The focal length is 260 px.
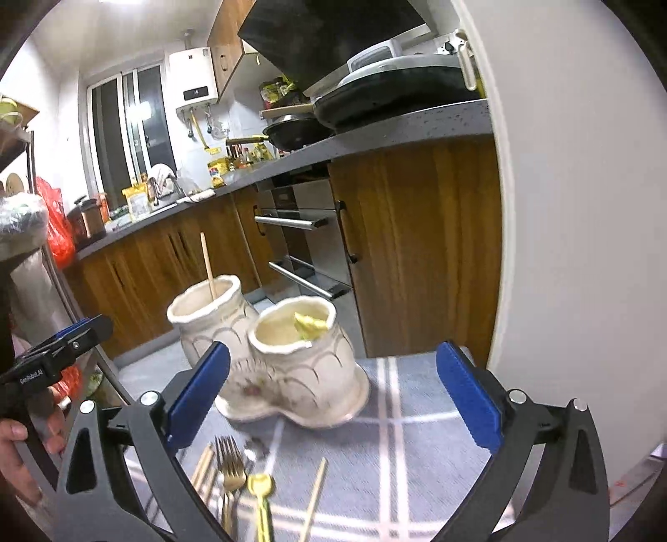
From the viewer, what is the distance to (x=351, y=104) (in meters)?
0.348

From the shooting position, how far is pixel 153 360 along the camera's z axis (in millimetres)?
1239

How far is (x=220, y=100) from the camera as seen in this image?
5.085 ft

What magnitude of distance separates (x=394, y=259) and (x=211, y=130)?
1914mm

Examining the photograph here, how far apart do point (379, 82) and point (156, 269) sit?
145.8 cm

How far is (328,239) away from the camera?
2.229ft

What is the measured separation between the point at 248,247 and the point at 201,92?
50.90 inches

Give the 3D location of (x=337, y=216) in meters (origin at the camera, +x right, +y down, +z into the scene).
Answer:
(0.016, -0.135, 0.593)

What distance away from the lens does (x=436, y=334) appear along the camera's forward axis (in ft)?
1.538

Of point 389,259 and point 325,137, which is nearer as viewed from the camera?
point 389,259

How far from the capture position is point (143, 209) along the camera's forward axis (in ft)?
4.824

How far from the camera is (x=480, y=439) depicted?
0.199 feet

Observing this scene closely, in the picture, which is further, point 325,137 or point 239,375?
point 325,137

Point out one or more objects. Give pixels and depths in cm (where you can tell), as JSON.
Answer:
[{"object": "white wall", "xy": [576, 208]}, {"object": "yellow spoon", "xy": [260, 488], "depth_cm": 17.1}, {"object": "grey striped cloth", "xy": [417, 437], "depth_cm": 19.7}]

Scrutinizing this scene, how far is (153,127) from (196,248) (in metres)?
1.270

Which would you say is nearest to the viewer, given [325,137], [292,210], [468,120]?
[468,120]

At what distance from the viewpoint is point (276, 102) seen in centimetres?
136.8

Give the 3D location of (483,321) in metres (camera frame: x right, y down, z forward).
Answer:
(0.250, 0.079, 0.361)
